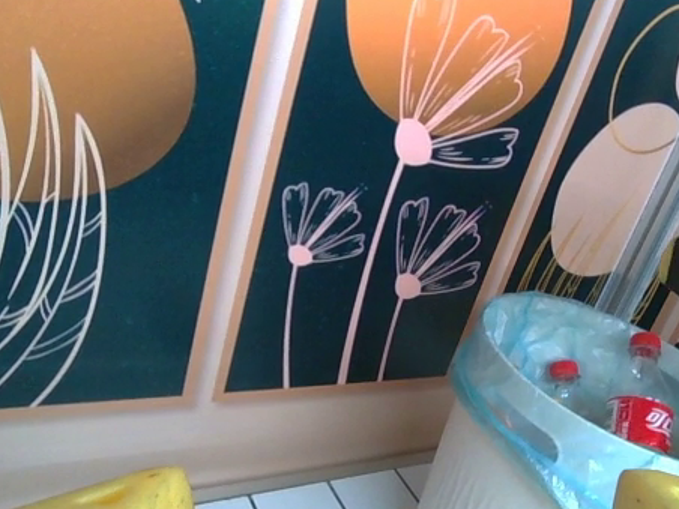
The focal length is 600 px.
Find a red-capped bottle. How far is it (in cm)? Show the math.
Position in the image: (642, 406)
Edge pixels: (615, 392), (669, 392)
Apparent size = 669 - 615 = 54 px
Actual size ~ 5.3 cm
Distance = focal length * actual size / apparent size = 600 * 5.3 / 54 = 58.9 cm
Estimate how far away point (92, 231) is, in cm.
48.2
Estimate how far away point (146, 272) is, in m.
0.52
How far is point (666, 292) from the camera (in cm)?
86.2
